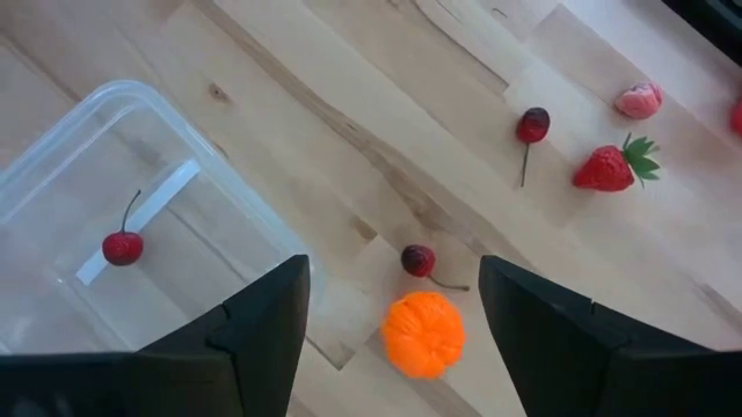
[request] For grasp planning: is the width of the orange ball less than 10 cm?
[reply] yep
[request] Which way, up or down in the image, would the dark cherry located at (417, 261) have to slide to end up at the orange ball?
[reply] down
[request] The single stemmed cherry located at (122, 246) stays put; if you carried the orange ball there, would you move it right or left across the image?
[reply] left
